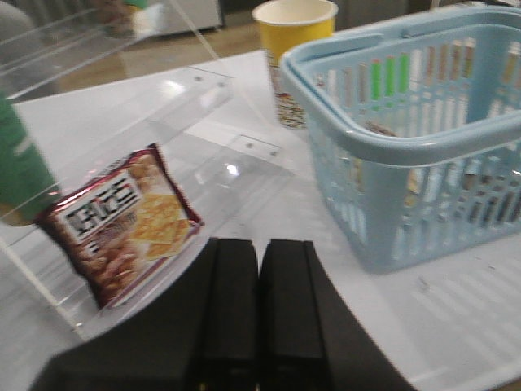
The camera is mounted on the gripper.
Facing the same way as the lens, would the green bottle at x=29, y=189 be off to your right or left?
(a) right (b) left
(b)
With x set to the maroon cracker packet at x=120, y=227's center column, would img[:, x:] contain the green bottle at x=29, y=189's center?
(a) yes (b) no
(b)
